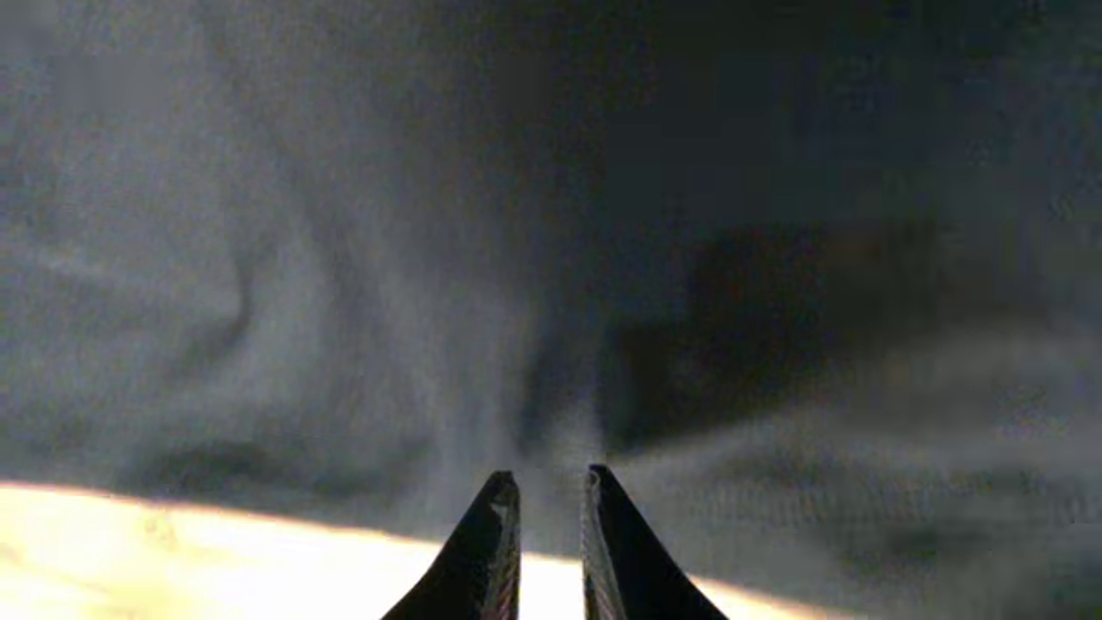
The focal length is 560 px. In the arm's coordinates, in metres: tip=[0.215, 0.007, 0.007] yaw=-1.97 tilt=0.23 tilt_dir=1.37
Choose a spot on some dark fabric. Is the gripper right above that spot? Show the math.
Dark fabric: pixel (369, 207)
Going straight down, the gripper lands at: (566, 443)
Offset right in the picture ~ -0.036 m
Offset up in the picture ~ 0.046 m
Picture right, in the arm's axes = (cos(yaw), sin(yaw)) = (cos(-1.97), sin(-1.97)) = (-0.389, -0.921)
Picture up, in the arm's axes = (-sin(yaw), cos(yaw)) = (0.921, -0.389)
Move = offset right * picture right + offset up * picture up = -0.036 * (-0.389, -0.921) + 0.046 * (0.921, -0.389) = (0.056, 0.015) m
New position = tip + move = (0.215, 0.007) + (0.056, 0.015) = (0.271, 0.022) m
Length of the move = sqrt(0.056**2 + 0.015**2) = 0.058 m
Lined up (within 0.02 m)? 0.058 >= 0.02, so no
